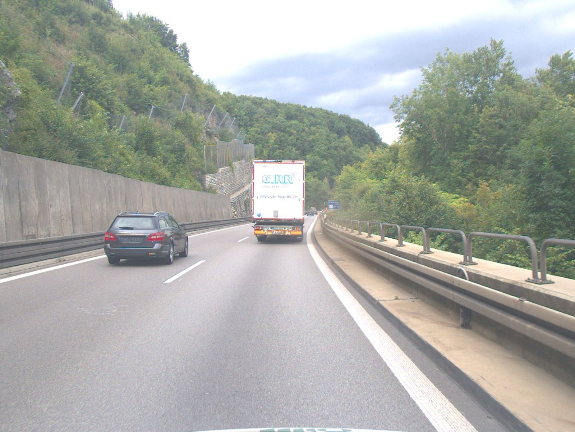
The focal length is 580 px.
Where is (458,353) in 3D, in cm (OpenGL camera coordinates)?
(173, -132, -590)

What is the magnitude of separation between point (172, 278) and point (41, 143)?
13.9 m

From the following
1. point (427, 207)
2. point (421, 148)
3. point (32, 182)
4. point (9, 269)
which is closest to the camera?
point (9, 269)

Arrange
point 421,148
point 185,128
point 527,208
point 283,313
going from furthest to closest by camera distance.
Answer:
1. point 421,148
2. point 185,128
3. point 527,208
4. point 283,313

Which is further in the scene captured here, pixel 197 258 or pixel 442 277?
pixel 197 258

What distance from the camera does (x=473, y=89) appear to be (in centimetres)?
5988

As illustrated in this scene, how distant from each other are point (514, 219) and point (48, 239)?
592 inches

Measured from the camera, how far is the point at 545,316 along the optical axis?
489cm

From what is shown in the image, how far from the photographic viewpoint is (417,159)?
70.9 m

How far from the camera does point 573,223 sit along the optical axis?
17733 mm

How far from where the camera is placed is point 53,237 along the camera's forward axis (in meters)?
19.0

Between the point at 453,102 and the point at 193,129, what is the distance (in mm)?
29248

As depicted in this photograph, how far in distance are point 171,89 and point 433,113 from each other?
31.8m

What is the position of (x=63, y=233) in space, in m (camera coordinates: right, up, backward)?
(-7.75, -0.57, -19.86)

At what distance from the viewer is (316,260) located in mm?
19102

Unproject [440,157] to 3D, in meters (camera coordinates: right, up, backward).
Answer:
(17.55, 6.42, -67.22)

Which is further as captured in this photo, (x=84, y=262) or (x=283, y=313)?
(x=84, y=262)

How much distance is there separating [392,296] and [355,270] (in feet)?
14.9

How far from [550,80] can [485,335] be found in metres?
54.6

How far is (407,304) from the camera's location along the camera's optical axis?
900cm

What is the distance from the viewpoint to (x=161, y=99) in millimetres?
66624

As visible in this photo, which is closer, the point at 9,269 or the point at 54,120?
the point at 9,269

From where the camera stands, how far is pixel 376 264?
45.3 ft
